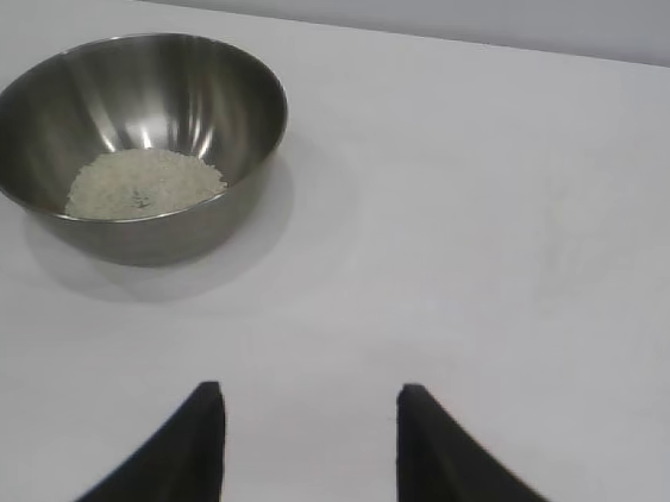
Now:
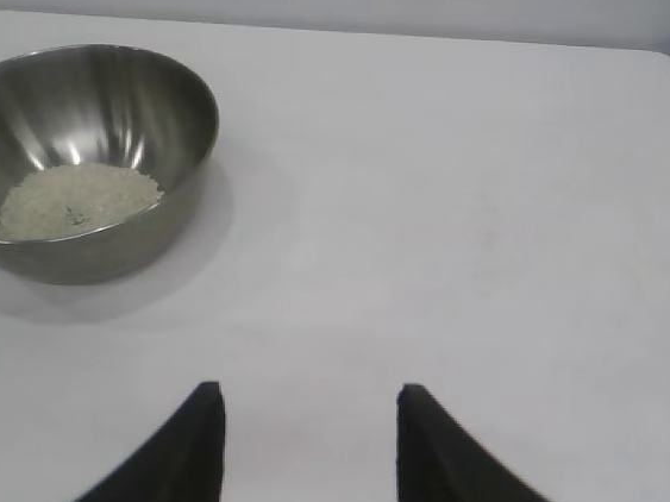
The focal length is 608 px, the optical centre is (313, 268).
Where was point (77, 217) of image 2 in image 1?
[143, 200]
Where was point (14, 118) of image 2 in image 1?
[91, 99]
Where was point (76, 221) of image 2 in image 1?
[141, 205]
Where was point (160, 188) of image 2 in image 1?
[223, 179]
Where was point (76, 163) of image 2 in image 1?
[146, 148]
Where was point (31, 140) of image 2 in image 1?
[105, 122]
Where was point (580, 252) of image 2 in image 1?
[646, 282]
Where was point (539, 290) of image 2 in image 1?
[599, 317]
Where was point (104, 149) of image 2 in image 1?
[173, 136]
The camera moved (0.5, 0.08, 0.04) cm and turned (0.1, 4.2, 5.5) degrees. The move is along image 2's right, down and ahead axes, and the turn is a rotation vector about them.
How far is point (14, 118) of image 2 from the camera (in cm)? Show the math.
Match in image 1: (91, 99)
Lens distortion: small
With the camera's turn undone = (91, 99) rotated by (-0.1, -4.2, -5.5) degrees = (23, 120)
Shift in x = 23 − 14 = 9 px, too small to triangulate
Depth ≈ 37.2 cm
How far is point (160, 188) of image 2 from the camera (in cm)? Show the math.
Match in image 1: (223, 179)
Lens distortion: small
With the camera's turn undone = (223, 179) rotated by (-0.1, -4.2, -5.5) degrees = (169, 190)
Shift in x = 169 − 160 = 9 px, too small to triangulate
Depth ≈ 37.3 cm
